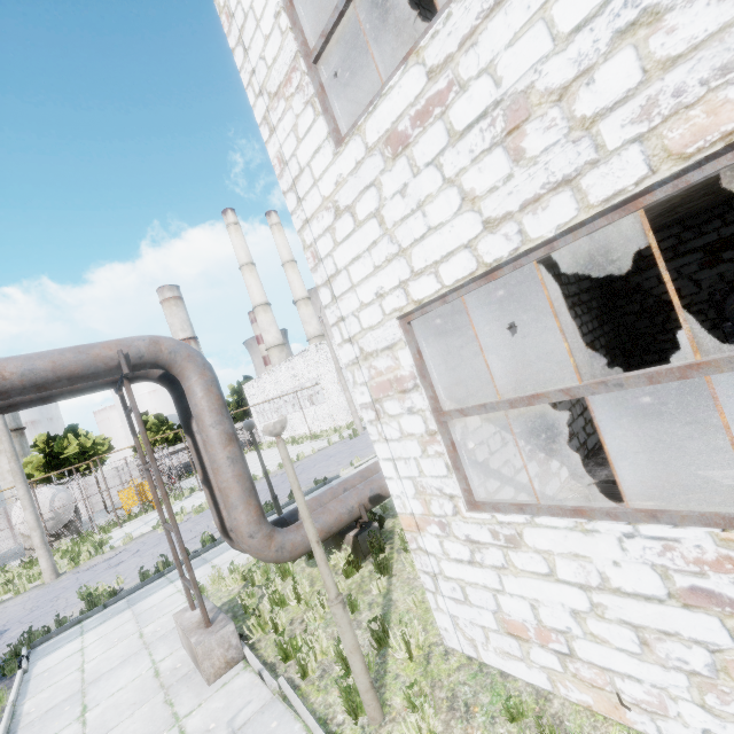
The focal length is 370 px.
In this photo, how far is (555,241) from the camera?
2582mm

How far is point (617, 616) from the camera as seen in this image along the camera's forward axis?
9.41ft

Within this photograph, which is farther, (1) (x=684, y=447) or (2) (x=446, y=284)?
(1) (x=684, y=447)

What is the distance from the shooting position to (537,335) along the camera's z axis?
24.1ft

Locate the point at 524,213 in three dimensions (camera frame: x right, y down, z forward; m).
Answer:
(1.14, -1.11, 2.65)

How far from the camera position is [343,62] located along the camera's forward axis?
5.69m

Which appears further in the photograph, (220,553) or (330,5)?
(220,553)

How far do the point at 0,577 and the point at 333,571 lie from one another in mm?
20415

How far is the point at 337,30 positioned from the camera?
3613 millimetres

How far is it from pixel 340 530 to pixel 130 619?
5835 millimetres

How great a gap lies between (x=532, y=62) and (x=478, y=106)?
16.1 inches

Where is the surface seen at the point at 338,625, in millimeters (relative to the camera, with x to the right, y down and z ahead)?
(-296, 2722, 3863)

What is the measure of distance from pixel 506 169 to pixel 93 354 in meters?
5.94

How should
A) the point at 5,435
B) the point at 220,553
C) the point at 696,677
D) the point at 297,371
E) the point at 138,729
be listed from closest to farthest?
the point at 696,677, the point at 138,729, the point at 220,553, the point at 5,435, the point at 297,371

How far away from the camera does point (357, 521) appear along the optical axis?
305 inches

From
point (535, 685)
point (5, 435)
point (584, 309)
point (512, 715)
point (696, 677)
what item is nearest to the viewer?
point (696, 677)

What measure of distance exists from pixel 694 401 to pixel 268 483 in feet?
34.0

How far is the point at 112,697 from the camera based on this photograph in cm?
588

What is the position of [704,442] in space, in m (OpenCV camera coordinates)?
(5.87, 1.31, 6.38)

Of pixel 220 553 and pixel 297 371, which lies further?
pixel 297 371

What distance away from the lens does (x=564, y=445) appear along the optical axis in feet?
22.8

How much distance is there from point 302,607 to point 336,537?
5.71 ft

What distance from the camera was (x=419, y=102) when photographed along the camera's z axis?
3041 millimetres
